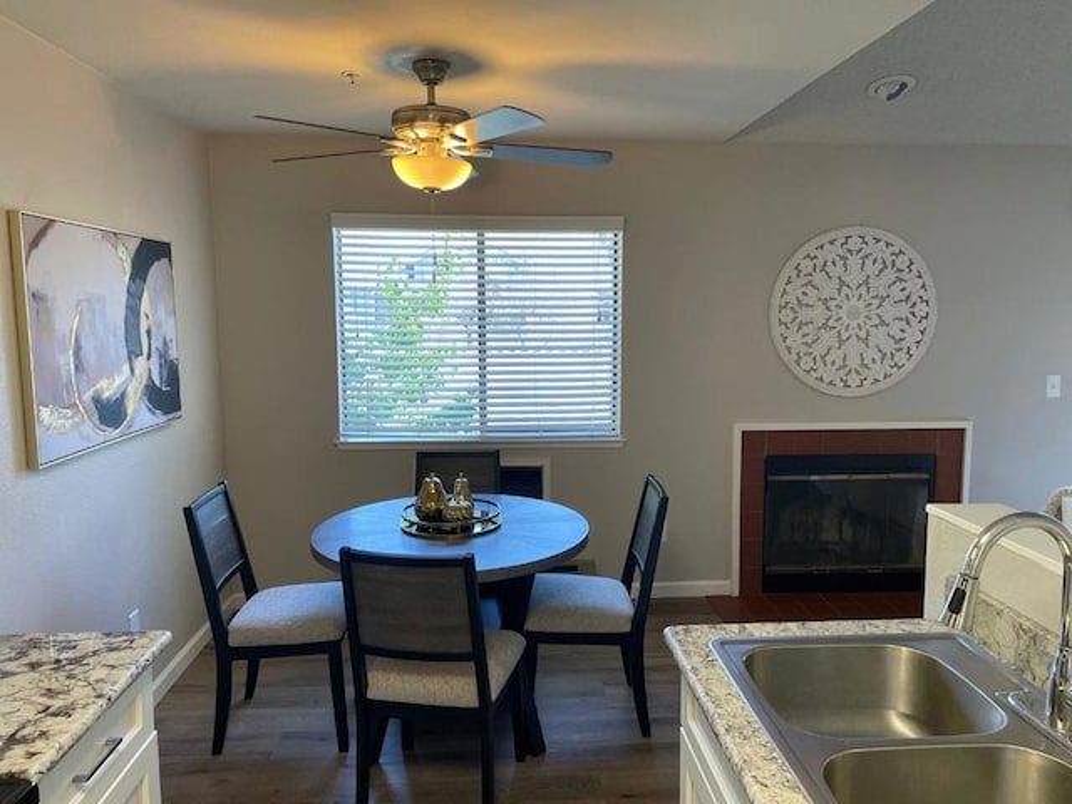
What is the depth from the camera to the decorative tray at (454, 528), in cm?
284.4
